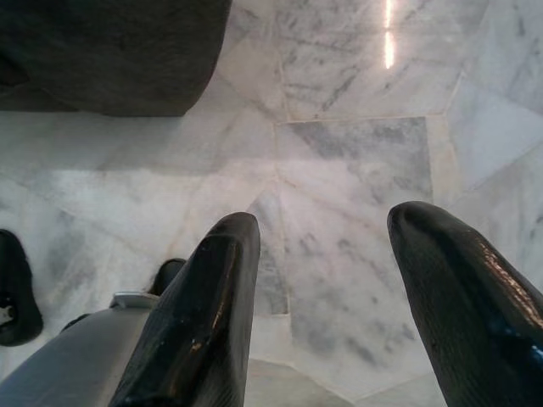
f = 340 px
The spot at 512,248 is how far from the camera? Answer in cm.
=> 70.4 cm.
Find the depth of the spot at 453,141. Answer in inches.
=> 27.2 in.
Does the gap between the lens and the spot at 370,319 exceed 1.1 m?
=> Nope.
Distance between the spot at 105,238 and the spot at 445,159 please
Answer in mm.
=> 667 mm.
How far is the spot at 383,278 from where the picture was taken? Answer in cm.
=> 65.9 cm.
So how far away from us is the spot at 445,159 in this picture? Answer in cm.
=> 68.7 cm.
